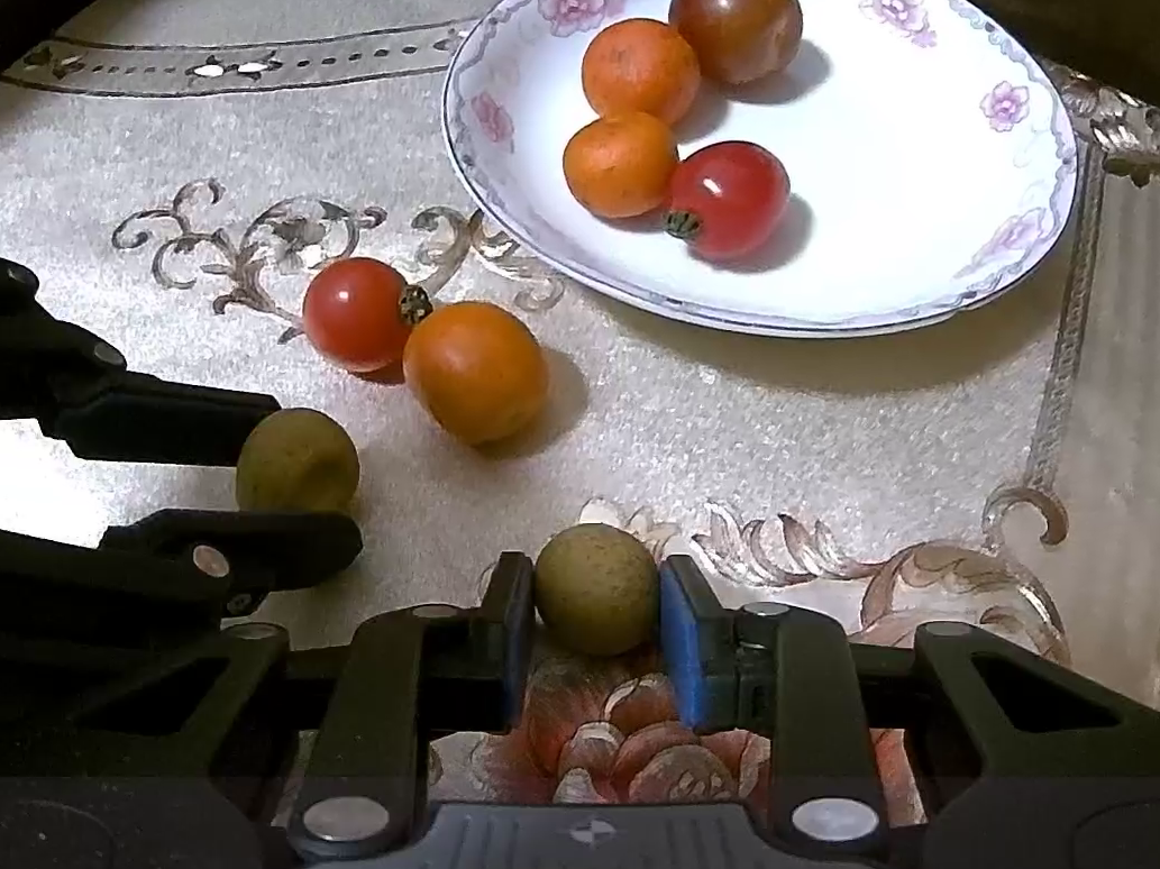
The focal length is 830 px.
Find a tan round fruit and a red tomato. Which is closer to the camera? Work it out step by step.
Tan round fruit: pixel (594, 573), depth ≈ 14.1 cm
Red tomato: pixel (725, 198), depth ≈ 19.8 cm
Comparison: 14.1 < 19.8
Answer: tan round fruit
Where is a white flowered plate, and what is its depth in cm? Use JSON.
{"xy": [919, 131], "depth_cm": 24.1}
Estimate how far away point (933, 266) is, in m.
0.20
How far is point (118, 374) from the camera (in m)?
0.14
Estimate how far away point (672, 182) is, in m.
0.21
